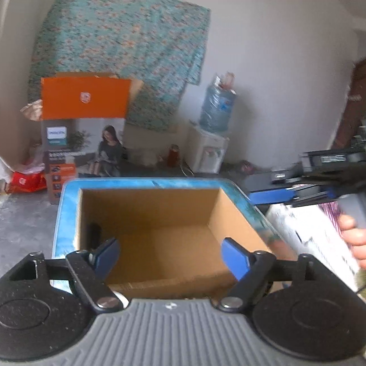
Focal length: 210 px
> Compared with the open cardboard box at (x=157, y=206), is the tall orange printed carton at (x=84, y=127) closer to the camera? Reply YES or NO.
NO
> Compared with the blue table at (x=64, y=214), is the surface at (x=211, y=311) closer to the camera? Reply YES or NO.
YES
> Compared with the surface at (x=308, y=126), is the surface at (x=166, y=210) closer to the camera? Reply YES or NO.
YES
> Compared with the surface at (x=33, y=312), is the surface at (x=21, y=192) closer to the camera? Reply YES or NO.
NO
